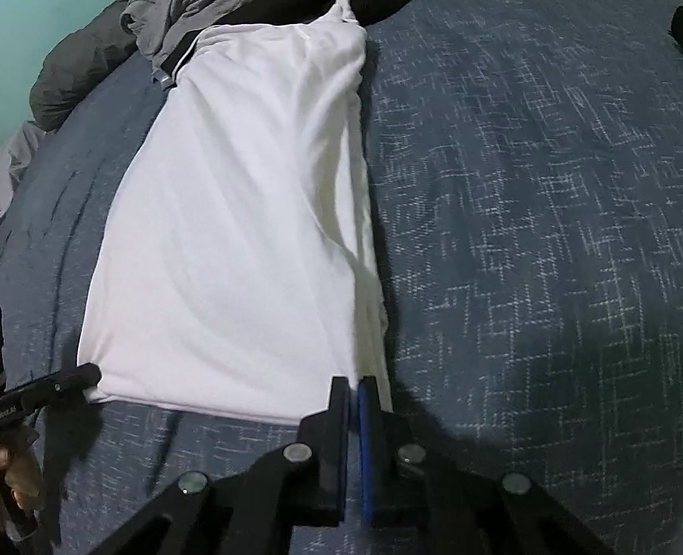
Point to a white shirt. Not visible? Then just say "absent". [242, 233]
